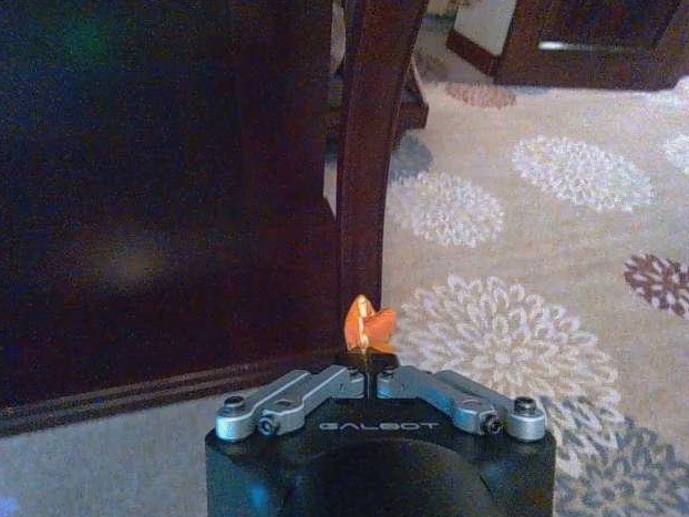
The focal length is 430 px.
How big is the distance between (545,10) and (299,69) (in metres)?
1.417

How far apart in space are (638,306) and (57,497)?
3.862 feet

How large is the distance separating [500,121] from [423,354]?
45.19 inches

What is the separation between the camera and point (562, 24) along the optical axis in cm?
176.1

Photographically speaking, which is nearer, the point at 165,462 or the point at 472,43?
the point at 165,462

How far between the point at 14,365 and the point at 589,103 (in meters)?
2.117

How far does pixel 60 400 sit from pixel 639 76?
7.951 feet

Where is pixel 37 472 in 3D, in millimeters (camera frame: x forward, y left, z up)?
(652, 470, -327)

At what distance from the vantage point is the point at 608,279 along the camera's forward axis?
1.040m

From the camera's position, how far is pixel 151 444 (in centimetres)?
69.5

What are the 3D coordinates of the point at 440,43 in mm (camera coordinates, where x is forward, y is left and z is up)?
(2249, -499, 1121)

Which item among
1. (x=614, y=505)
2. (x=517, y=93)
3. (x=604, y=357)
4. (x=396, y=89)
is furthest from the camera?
(x=517, y=93)

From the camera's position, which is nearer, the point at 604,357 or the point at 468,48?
the point at 604,357

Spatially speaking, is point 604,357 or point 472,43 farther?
point 472,43

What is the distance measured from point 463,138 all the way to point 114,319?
1.228 metres

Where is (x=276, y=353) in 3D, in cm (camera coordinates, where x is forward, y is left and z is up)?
(77.3, 12.2, -17.0)

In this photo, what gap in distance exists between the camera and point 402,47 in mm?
489

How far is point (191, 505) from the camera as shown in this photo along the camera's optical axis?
63.8 centimetres

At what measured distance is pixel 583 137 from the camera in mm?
1587

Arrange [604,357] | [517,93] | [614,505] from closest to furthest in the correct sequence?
[614,505] < [604,357] < [517,93]

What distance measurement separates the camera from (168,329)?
789 mm

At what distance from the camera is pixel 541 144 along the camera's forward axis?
1524mm

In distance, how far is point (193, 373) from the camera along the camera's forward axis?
2.441ft
